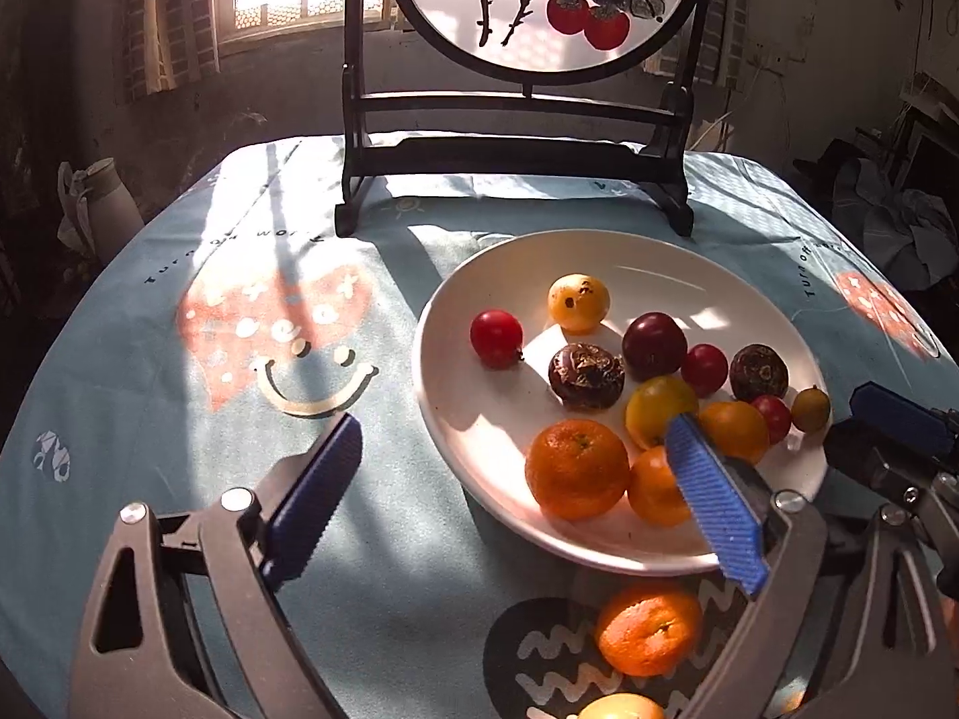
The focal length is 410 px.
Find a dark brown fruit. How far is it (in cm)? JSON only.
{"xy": [585, 373], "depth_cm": 21.3}
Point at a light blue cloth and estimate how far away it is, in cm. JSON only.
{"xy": [405, 586], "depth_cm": 14.5}
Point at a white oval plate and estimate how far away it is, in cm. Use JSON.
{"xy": [484, 416], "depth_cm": 21.4}
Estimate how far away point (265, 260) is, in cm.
29.8
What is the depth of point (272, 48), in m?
0.749
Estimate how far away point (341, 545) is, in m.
0.155
